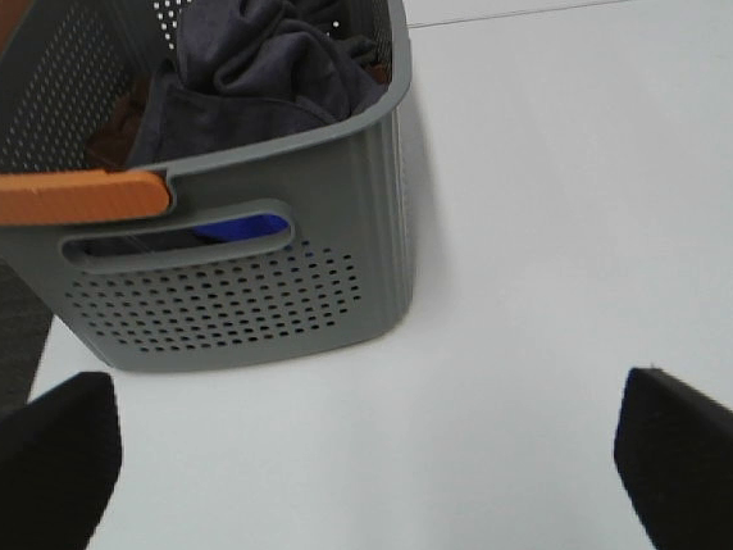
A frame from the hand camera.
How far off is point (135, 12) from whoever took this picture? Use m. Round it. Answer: The depth is 0.58 m.
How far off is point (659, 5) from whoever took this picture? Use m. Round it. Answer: The depth is 0.67 m.
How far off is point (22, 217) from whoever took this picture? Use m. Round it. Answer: The depth is 0.30 m.
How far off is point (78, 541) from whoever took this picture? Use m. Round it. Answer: The depth is 0.11 m.
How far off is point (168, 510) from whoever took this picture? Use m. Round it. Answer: The depth is 0.39 m.
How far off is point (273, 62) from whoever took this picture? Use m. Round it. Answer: The depth is 0.48 m.
